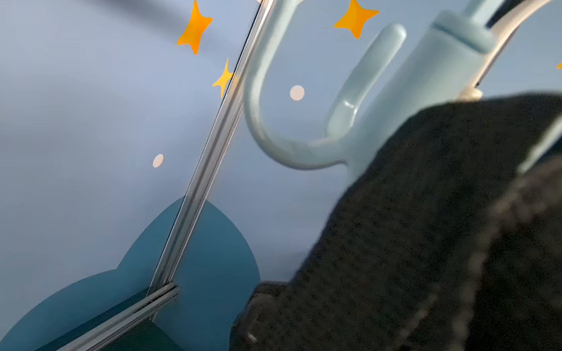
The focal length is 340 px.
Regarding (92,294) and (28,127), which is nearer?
(28,127)

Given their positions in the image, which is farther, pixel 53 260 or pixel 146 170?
pixel 146 170

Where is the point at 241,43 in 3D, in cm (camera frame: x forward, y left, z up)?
(62.8, 7.7, 21.2)

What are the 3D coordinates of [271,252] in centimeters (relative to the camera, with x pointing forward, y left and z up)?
(69.9, 2.6, -15.1)

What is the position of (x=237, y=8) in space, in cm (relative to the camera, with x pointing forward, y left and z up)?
(56.2, 7.6, 23.8)

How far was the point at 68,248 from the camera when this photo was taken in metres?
0.430

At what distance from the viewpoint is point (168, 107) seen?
1.662 feet

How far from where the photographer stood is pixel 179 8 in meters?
0.434

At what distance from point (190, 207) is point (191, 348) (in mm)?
336

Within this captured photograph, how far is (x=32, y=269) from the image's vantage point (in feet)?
1.255

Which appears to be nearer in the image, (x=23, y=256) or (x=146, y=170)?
(x=23, y=256)

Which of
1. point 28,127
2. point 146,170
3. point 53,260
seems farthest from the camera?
point 146,170

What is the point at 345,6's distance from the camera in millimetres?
645

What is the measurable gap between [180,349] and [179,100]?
52.1cm

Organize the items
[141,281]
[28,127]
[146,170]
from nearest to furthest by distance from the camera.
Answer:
[28,127], [146,170], [141,281]

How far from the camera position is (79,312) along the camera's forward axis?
0.529 meters

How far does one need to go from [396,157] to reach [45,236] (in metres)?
0.454

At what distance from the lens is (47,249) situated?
392 mm

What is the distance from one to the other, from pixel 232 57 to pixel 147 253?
39.6cm

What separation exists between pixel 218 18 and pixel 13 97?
0.323 meters

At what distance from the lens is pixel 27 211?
33.8cm

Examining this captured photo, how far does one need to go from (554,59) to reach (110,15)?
57.9 centimetres

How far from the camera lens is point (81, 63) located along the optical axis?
1.086ft
